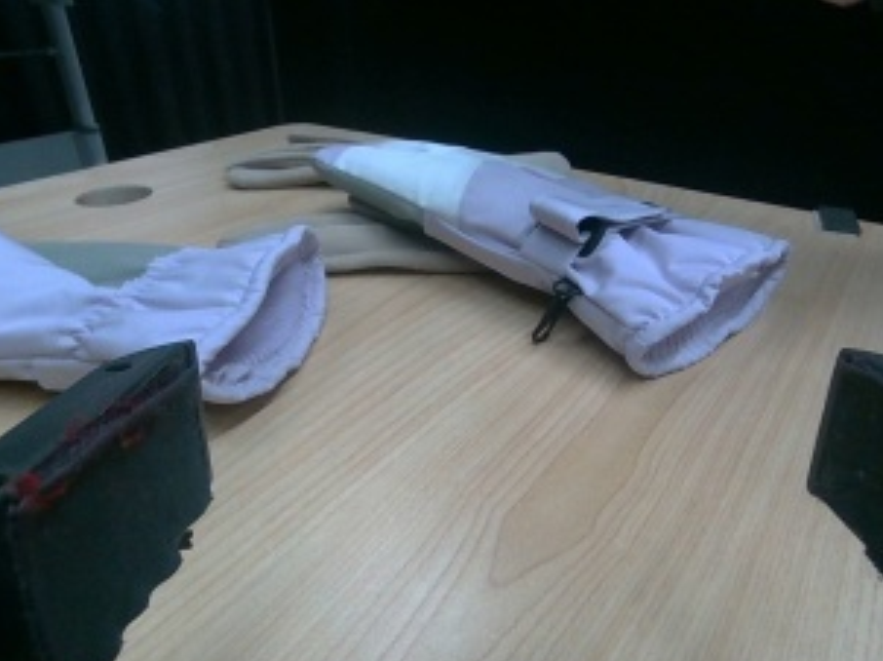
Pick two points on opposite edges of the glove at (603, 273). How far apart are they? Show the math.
Actual size ≈ 20.1 cm
Edges: (355, 197), (749, 319)
Apparent size = sqrt((749 - 355)^2 + (319 - 197)^2) = 412 px
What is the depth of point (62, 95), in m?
0.993
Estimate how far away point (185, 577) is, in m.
0.162
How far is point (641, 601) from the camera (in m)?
0.157
